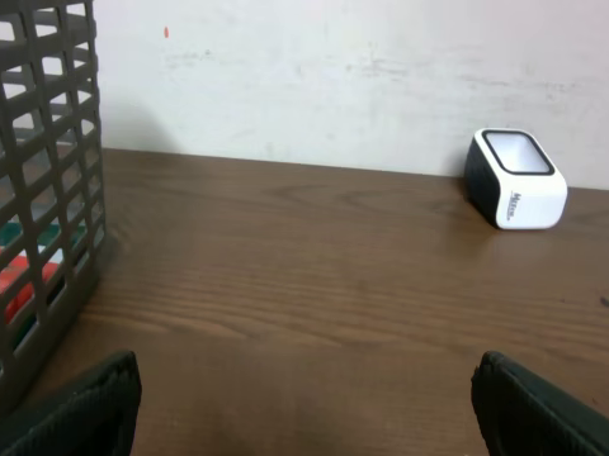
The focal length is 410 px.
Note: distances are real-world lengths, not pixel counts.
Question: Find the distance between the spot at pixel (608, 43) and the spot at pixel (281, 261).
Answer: roughly 505 millimeters

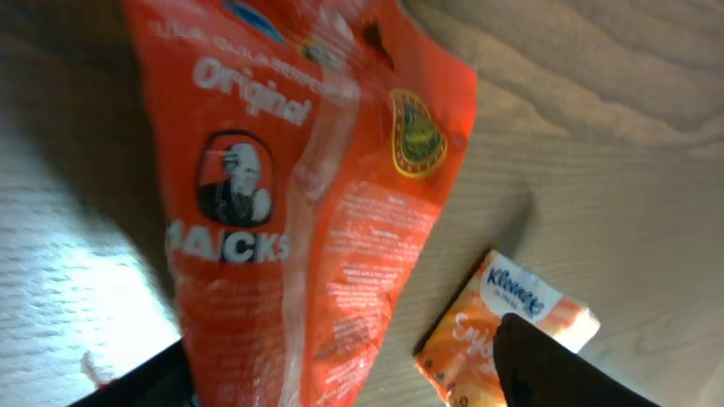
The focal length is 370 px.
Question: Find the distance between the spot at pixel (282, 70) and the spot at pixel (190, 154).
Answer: roughly 26 millimeters

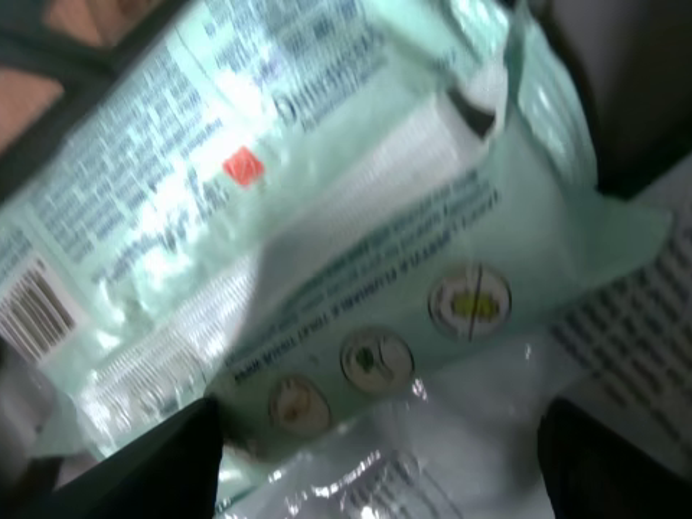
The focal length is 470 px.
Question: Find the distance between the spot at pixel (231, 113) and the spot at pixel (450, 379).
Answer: roughly 59 millimeters

